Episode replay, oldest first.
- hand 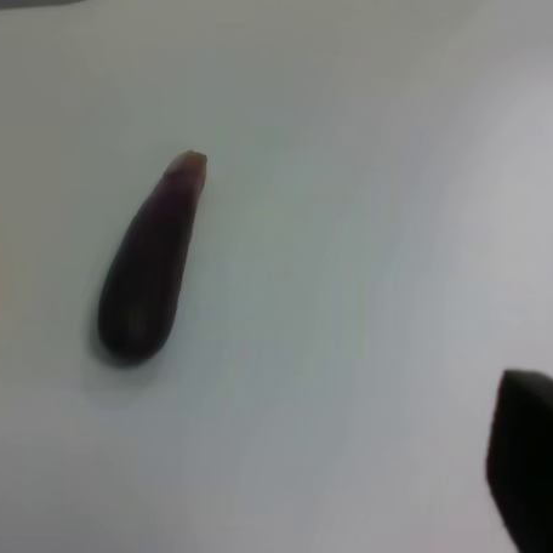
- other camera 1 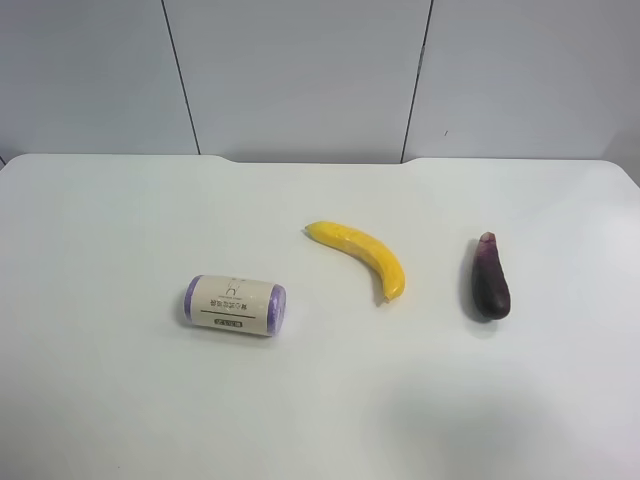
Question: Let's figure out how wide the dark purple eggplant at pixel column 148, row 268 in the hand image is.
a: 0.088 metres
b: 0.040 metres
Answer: b

